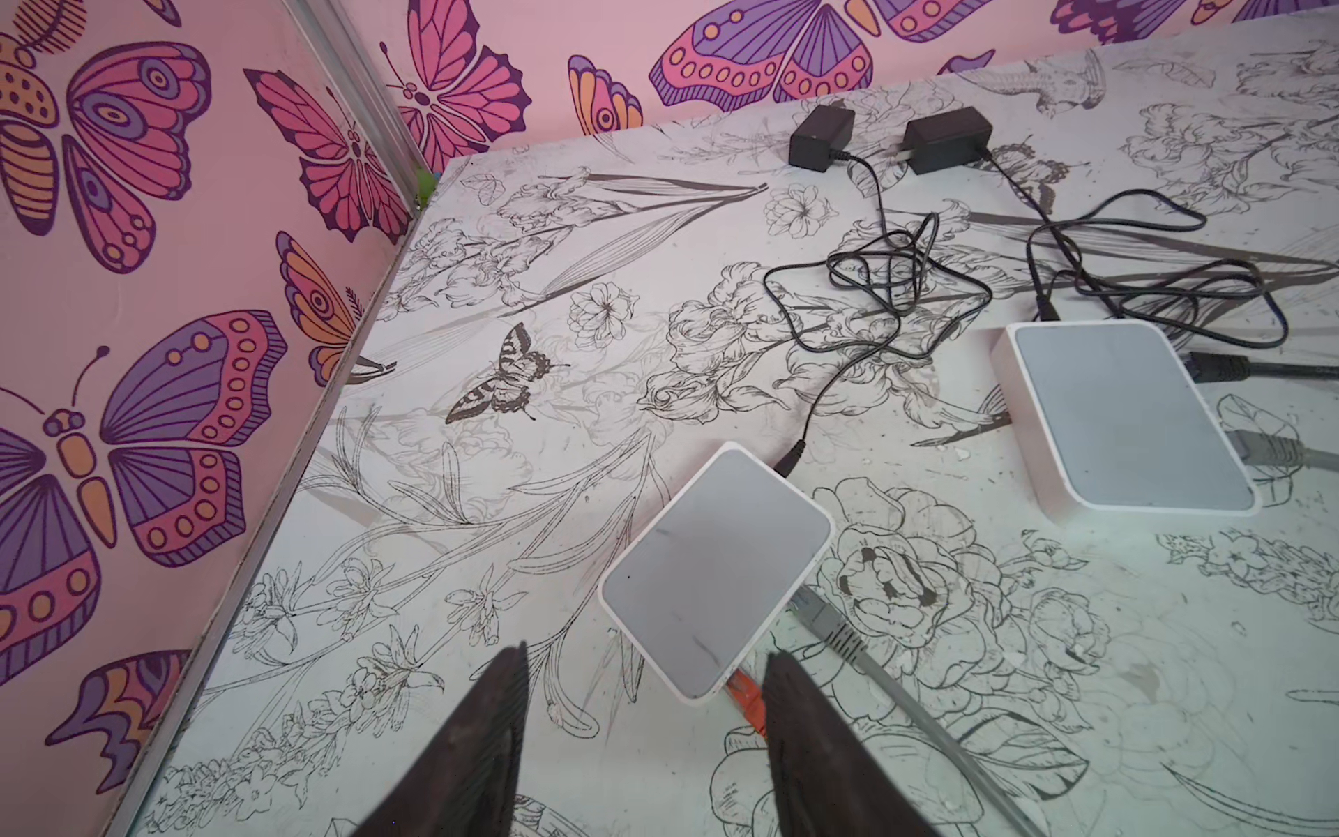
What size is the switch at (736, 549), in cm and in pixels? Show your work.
Physical size: about 10.2 cm
Opposite edges: (639, 653), (794, 487)
Apparent size = sqrt((794 - 639)^2 + (653 - 487)^2) = 227 px
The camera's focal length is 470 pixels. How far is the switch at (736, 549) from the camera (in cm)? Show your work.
Depth = focal length * physical size / apparent size = 470 * 10.2 / 227 = 21.1 cm
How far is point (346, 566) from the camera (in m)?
0.280
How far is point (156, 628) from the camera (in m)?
0.303
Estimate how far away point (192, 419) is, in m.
0.330
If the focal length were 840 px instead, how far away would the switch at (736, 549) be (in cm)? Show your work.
Depth = focal length * physical size / apparent size = 840 * 10.2 / 227 = 37.7 cm
